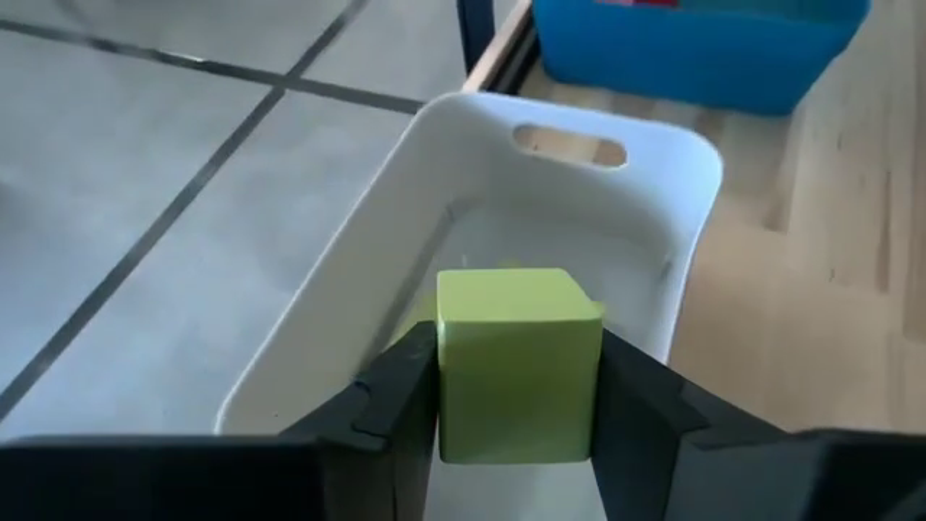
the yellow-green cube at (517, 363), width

around 29 millimetres

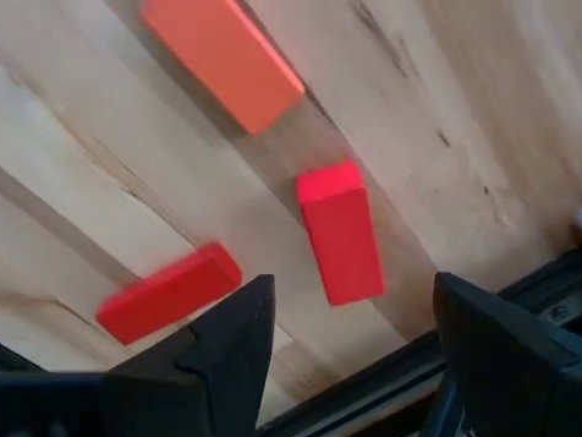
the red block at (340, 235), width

around 28 millimetres

